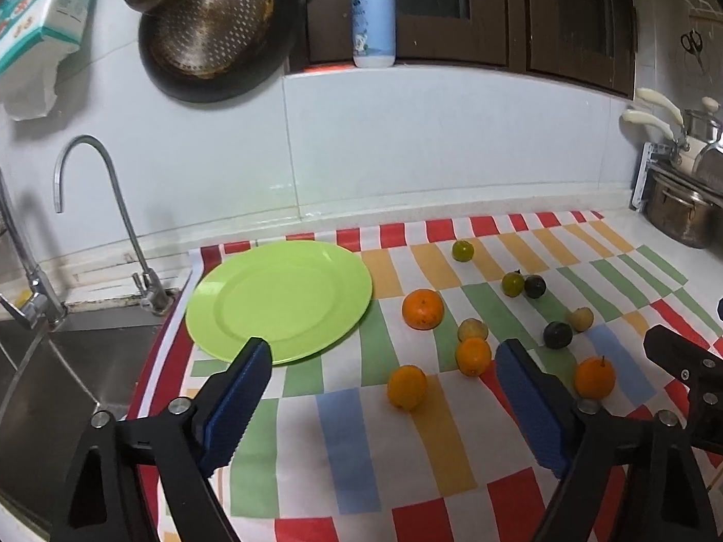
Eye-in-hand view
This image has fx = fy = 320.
Query: Which horizontal direction in the frame leads the curved chrome tap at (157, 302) to the orange at (422, 309)?
Result: right
Query: Is the measured width of the orange at (422, 309) below 25 millimetres? (yes/no)
Result: no
Query: Getting the orange at (422, 309) to the round lime-green plastic plate at (297, 295) means moving it which way on screen, right or left?
Result: left
Query: The orange at (422, 309) stays put; to reach it, must the striped cloth at (334, 481) move farther from the camera or closer to it?
Result: farther
Query: With the orange at (422, 309) as the reference, is the striped cloth at (334, 481) down or up on screen?
Result: down
Query: Judging by the image, which way, down or up, should the striped cloth at (334, 481) go to reach the round lime-green plastic plate at (297, 295)?
Result: up
